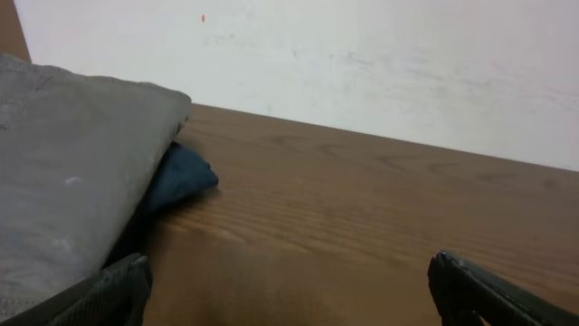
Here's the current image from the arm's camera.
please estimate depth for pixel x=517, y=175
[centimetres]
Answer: 57.0 cm.
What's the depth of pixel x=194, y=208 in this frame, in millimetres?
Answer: 350 mm.
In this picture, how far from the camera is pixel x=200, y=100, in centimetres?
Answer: 61.0 cm.
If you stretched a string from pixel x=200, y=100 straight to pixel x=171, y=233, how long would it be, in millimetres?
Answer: 365 mm.
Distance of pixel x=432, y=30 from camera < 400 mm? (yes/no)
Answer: No.
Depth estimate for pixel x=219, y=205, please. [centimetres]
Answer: 36.3 cm.
